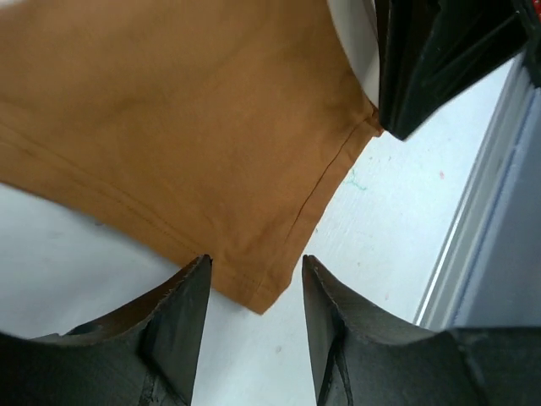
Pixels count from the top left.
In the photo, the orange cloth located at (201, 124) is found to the left of the gripper.
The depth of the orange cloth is 0.168 m.
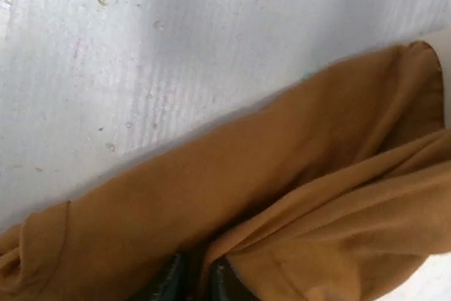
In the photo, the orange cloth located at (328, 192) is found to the right of the gripper.
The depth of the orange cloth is 0.141 m.
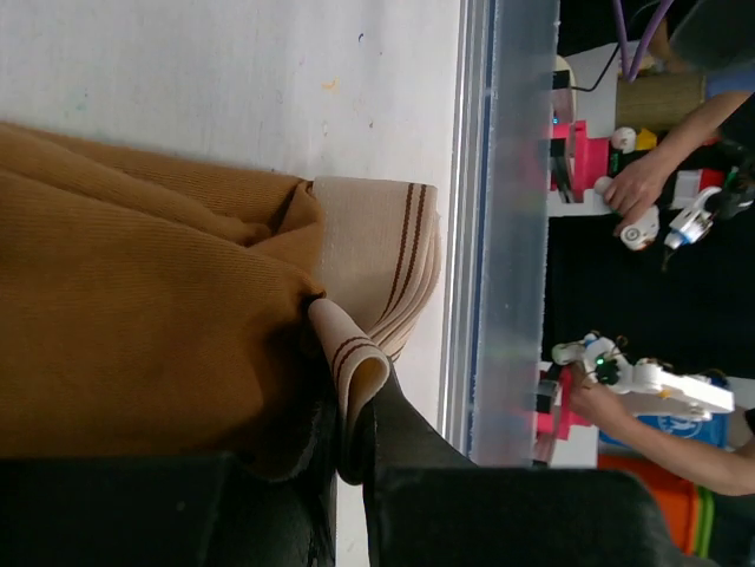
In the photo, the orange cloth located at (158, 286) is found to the left of the gripper.
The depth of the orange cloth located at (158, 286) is 0.084 m.
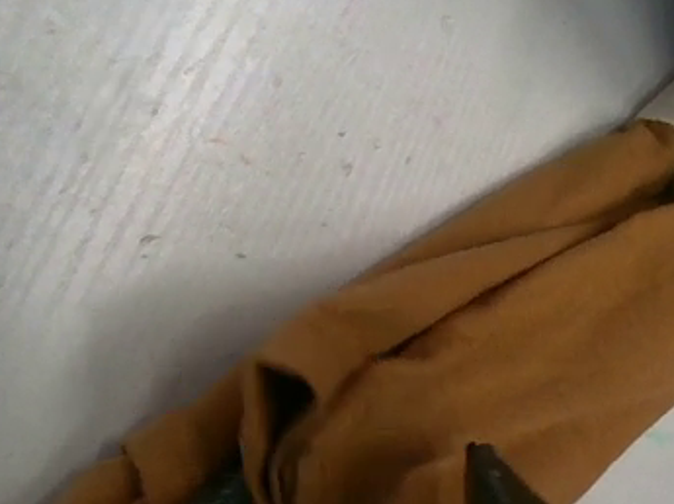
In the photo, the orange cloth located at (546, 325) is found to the right of the gripper.
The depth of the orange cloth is 0.174 m.
